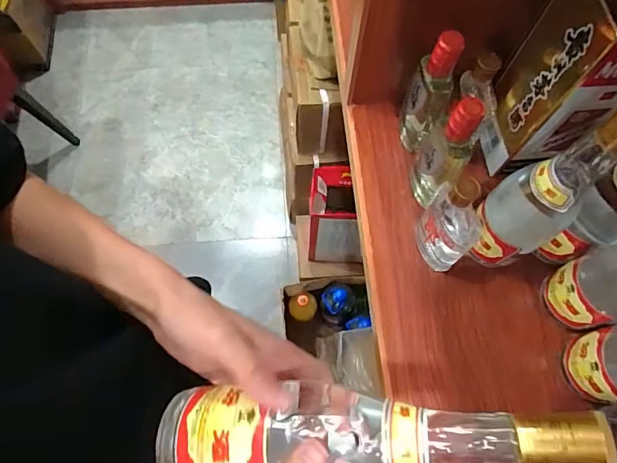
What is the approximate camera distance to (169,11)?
1993mm

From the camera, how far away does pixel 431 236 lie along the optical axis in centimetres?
48.2

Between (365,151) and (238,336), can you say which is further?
(365,151)

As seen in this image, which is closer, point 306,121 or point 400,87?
point 400,87

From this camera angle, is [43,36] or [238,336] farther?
[43,36]

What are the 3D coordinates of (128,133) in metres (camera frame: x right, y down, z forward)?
(-0.736, -0.398, 1.801)

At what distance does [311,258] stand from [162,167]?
2.455ft

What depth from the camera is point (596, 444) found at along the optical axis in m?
0.235

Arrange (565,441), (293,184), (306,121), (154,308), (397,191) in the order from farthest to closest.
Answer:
(293,184), (306,121), (397,191), (154,308), (565,441)

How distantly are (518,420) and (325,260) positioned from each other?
1.153 metres

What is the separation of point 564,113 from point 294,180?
1.048 meters

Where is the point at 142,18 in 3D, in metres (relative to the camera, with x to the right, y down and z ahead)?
(-0.753, -0.967, 2.003)

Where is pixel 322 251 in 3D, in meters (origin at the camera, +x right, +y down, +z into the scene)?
(0.043, 0.061, 1.352)

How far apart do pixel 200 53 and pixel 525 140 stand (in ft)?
5.729

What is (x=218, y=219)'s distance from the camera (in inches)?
67.23

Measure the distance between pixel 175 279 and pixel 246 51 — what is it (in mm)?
1791

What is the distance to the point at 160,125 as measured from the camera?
1.810 meters

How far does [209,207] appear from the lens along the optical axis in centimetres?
170.6

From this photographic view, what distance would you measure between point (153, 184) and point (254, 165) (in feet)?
1.299

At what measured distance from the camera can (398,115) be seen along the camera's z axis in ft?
1.929

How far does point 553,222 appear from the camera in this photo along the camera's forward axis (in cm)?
42.7

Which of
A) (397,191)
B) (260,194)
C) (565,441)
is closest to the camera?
(565,441)

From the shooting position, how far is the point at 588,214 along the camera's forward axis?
1.459 feet
